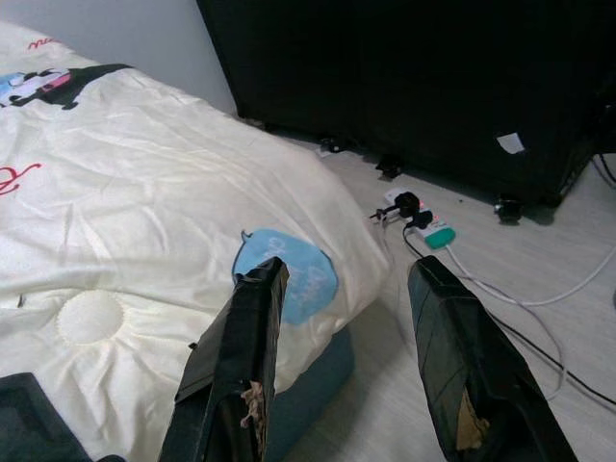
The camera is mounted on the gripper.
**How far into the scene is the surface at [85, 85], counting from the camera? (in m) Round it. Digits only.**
0.48

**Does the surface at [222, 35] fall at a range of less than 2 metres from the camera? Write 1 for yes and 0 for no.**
1

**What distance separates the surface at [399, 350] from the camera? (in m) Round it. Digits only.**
0.67

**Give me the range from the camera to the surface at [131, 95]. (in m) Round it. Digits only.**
0.45

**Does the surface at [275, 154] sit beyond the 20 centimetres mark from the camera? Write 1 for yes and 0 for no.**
1

